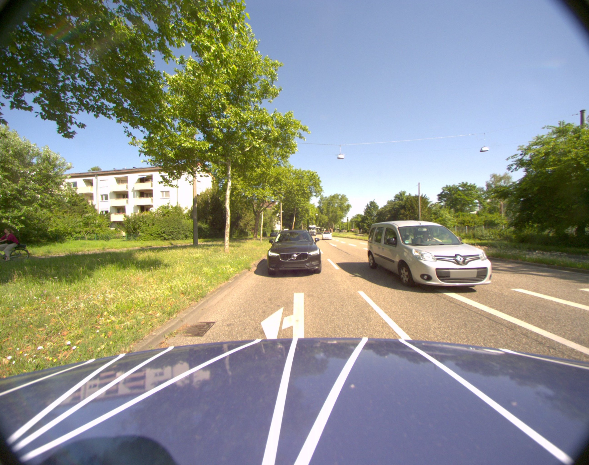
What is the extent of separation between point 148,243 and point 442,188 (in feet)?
201

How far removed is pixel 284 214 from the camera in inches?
1963

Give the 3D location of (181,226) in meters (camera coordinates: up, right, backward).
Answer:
(1.13, -16.03, -29.04)

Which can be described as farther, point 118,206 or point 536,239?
point 118,206

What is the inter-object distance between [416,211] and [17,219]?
2083 inches

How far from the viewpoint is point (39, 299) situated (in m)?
4.61

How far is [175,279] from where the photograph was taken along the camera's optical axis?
6.33m

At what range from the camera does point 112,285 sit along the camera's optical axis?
572 centimetres

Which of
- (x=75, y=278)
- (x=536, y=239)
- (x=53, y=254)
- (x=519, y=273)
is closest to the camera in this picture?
(x=75, y=278)

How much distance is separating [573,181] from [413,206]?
1324 inches

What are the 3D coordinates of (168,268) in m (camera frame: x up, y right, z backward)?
(-1.29, -4.84, -7.88)

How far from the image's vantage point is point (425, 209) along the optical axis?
4369 cm

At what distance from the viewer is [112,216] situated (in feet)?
125

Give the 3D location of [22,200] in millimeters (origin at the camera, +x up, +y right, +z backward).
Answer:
(2312, -18326, -13868)

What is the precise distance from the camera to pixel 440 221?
3478 centimetres

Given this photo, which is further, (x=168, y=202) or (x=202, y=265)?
(x=168, y=202)

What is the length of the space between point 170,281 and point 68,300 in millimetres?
2117

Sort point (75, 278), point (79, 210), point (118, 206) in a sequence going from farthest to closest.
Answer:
point (118, 206) > point (79, 210) > point (75, 278)

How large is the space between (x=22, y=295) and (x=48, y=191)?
18912mm

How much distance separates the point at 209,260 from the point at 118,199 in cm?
4198

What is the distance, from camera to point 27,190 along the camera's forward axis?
14891 millimetres

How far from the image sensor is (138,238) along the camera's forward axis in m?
24.1

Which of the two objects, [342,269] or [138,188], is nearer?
[342,269]
